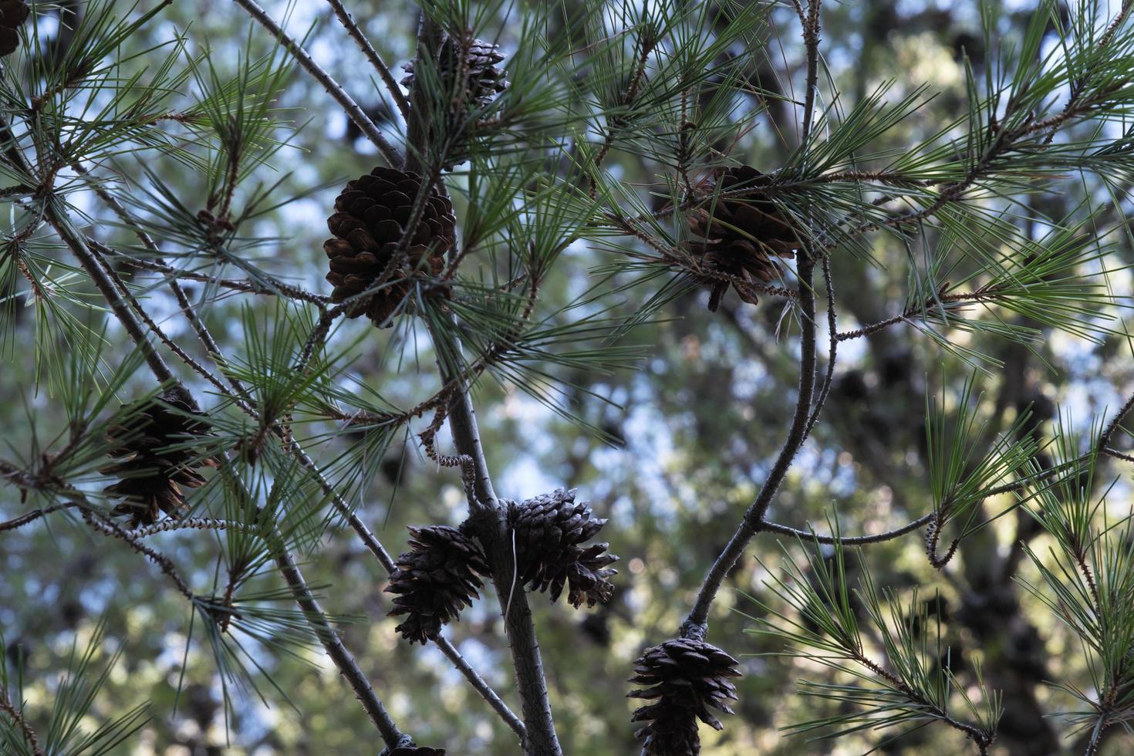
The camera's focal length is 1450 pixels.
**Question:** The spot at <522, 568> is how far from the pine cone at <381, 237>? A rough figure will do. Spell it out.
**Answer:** Twenty-two centimetres.

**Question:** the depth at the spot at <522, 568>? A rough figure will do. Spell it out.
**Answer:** Eighty-four centimetres.

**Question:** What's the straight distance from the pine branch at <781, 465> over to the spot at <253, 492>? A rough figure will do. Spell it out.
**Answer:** Twenty-eight centimetres.

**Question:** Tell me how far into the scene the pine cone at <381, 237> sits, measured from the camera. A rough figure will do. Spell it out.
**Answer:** Seventy-three centimetres.

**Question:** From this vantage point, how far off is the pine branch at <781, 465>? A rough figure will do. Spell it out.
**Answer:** Seventy-nine centimetres.

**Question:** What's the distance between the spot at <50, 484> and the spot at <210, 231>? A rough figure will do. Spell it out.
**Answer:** Thirteen centimetres.

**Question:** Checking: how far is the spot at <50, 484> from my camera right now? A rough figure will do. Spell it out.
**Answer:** Sixty-four centimetres.

